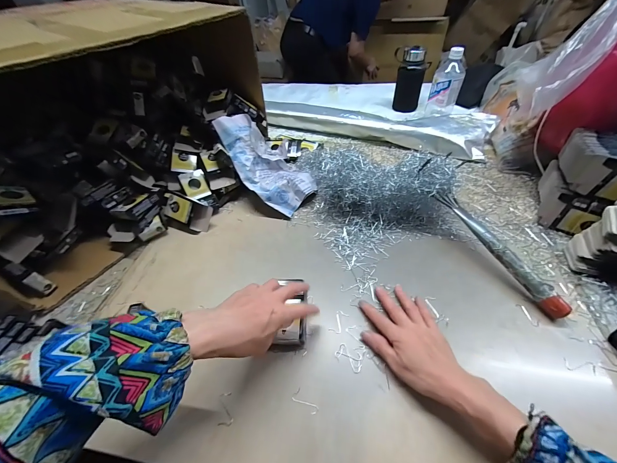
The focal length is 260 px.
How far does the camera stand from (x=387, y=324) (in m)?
0.368

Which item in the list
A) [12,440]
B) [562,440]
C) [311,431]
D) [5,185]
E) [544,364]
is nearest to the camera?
[12,440]

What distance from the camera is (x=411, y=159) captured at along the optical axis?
0.472 metres

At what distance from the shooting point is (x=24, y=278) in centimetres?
41.0

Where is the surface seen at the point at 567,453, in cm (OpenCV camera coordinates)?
(21.2, 18.2, 21.3)

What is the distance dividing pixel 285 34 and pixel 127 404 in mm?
1966

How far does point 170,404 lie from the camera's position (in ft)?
0.715

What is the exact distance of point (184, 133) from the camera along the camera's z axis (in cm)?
61.1

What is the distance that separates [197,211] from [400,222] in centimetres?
41.7

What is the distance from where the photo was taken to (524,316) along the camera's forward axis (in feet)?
1.268

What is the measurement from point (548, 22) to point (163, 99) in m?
2.687

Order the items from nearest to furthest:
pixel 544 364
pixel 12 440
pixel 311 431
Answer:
pixel 12 440 → pixel 311 431 → pixel 544 364

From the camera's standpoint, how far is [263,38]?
93.19 inches

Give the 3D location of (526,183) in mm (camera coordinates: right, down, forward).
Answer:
(499, -110, 596)

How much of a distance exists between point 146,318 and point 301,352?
212 mm

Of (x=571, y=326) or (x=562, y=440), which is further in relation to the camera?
(x=571, y=326)

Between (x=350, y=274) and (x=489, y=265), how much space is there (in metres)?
0.243

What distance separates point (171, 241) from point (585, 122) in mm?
825

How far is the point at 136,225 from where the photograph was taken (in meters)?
0.493

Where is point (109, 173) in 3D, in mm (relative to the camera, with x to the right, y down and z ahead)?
(-389, -114, 507)

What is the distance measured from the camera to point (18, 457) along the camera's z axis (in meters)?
0.159

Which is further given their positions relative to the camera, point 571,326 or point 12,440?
point 571,326

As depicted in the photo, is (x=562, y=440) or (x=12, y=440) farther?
(x=562, y=440)
